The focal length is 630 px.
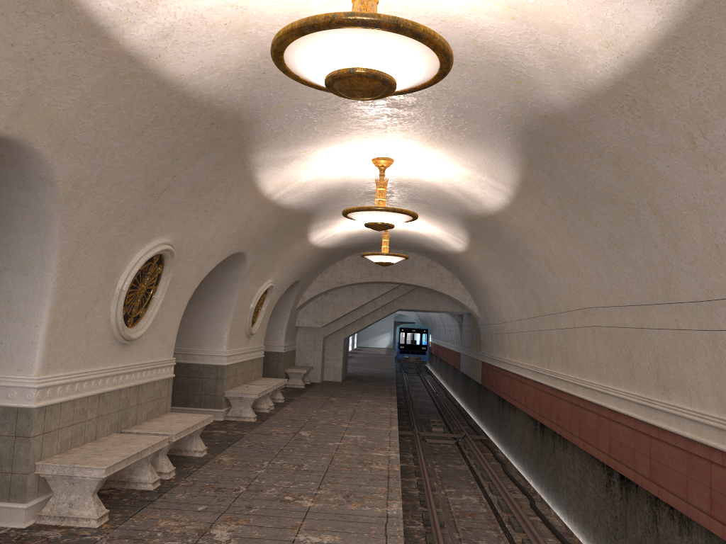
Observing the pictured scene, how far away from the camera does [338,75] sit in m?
3.32

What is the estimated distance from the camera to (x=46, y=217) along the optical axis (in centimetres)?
489

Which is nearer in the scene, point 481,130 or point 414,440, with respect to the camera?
point 481,130

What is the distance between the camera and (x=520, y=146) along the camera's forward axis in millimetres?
6285

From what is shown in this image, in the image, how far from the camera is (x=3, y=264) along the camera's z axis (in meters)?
5.21

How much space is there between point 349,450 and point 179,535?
4106mm

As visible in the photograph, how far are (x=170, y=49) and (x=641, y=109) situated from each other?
324 cm

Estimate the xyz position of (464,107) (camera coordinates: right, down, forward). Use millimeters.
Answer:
(963, -1560, 5951)

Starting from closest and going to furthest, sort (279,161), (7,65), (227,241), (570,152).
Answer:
(7,65) → (570,152) → (279,161) → (227,241)

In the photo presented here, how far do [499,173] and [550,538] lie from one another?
5.18m

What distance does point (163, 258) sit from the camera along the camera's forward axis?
23.6 ft

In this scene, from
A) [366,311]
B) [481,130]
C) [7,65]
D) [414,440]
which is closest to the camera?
[7,65]

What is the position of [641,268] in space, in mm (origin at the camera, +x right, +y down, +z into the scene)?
(2636, -30, 5941)

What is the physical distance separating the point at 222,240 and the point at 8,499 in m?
4.31

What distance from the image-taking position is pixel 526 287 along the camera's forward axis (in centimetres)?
1079

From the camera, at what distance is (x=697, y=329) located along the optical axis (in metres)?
5.23

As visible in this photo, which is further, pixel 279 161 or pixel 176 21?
pixel 279 161

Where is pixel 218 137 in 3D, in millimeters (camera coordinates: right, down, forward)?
(-1377, -1289, 6000)

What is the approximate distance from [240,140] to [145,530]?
3.71 meters

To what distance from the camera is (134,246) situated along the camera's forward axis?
20.9 feet

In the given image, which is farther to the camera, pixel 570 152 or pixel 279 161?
pixel 279 161

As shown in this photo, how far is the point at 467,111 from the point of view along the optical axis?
603cm

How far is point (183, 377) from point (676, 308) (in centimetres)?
841
